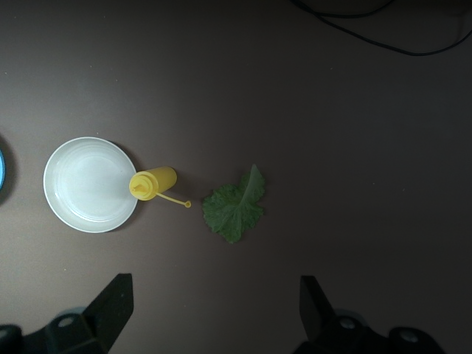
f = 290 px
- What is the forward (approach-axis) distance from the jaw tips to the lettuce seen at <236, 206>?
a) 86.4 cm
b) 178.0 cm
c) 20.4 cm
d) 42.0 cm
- d)
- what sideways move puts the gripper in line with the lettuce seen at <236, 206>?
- 1.2 cm to the right
